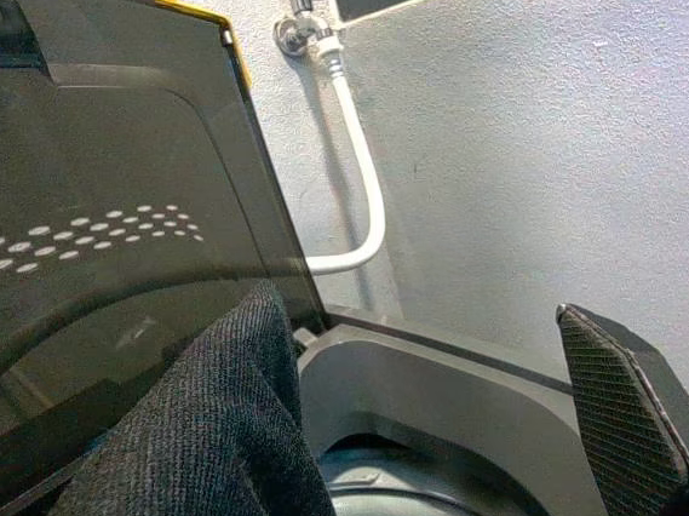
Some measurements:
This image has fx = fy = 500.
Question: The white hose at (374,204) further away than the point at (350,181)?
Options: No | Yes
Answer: No

